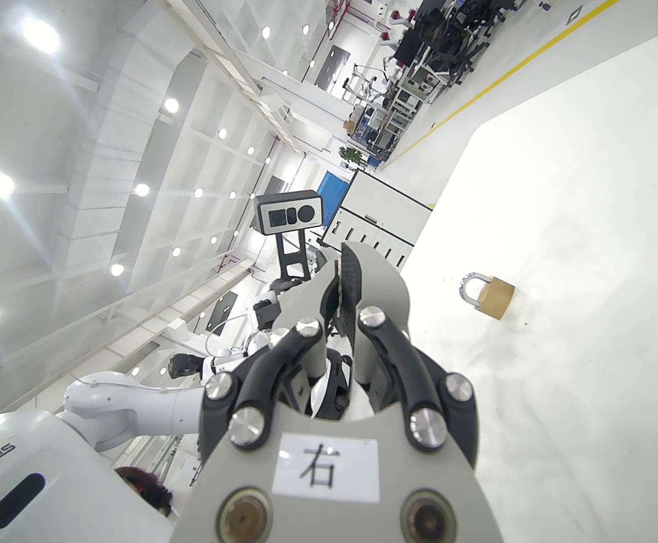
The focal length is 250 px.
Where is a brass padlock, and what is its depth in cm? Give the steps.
Position in the image: (490, 297)
Edge pixels: (477, 310), (492, 277)
Span in the image = √((492 - 477)² + (310 - 277)²) = 36 px
Real span ≈ 4.2 cm
Distance = focal length × real span / span in the image = 250 × 4.2 / 36 = 29.2 cm
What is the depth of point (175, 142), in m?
3.53
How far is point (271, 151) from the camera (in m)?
6.23
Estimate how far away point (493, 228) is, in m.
0.36
